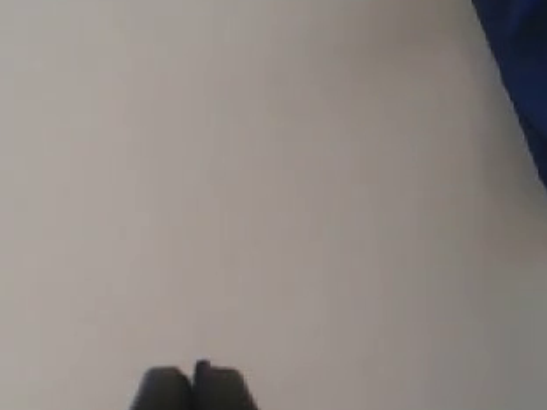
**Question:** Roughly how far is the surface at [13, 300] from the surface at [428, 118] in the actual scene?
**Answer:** 19.3 centimetres

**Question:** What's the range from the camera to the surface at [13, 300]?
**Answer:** 32.9 centimetres

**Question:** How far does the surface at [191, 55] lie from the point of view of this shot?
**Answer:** 38.2 centimetres

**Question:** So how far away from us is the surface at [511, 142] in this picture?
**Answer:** 38.7 centimetres

